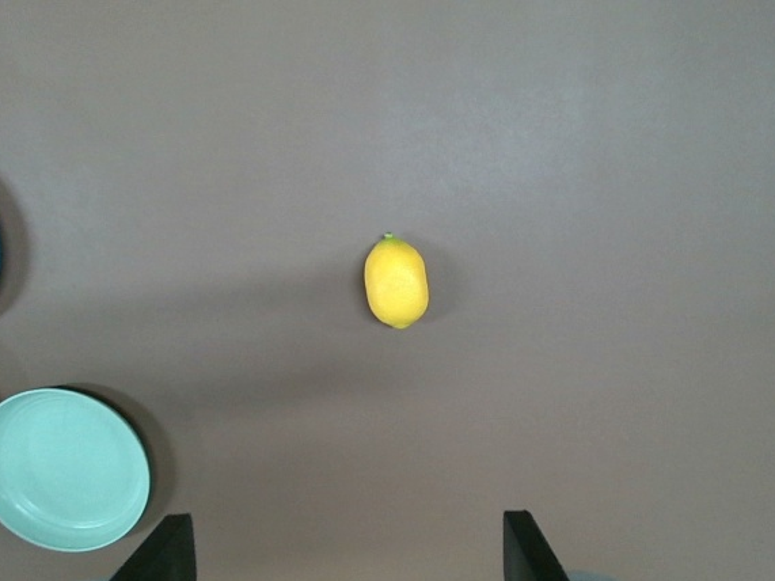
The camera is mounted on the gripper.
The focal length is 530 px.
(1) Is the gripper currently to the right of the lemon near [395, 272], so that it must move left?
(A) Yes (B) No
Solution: B
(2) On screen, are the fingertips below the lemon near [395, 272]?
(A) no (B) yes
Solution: B
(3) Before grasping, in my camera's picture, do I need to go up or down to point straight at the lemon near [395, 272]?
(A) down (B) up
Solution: B
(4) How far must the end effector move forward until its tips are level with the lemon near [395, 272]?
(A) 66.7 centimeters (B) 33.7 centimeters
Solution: B
